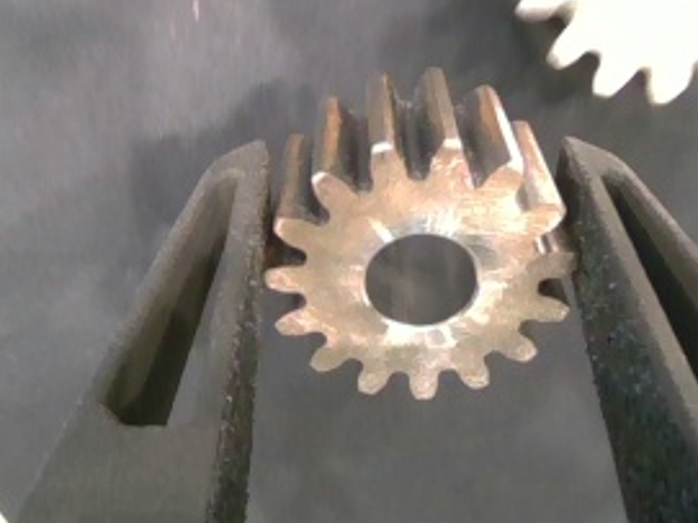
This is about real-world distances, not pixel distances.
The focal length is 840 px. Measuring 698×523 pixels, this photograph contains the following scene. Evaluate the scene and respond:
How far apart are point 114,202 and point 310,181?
8.9 centimetres

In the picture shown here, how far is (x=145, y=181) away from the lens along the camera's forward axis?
18.2cm

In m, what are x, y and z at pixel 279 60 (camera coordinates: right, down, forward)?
(-0.014, -0.041, 0.169)

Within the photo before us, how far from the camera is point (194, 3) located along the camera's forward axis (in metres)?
0.17

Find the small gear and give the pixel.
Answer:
(421, 279)

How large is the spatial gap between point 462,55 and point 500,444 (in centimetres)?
9.5

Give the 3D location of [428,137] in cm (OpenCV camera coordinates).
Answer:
(1.0, -1.6, 10.6)

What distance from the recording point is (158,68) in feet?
0.56

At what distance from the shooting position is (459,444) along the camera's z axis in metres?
0.21

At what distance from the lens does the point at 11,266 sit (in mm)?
192

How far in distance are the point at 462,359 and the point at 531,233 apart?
0.02 meters

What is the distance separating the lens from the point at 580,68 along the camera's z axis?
167 mm

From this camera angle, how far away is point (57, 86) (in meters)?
0.17

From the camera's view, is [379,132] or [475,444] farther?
[475,444]

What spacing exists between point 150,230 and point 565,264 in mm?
106

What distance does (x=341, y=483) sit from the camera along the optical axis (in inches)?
8.36

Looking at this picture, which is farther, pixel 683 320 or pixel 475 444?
pixel 475 444

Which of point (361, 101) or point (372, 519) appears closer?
point (361, 101)
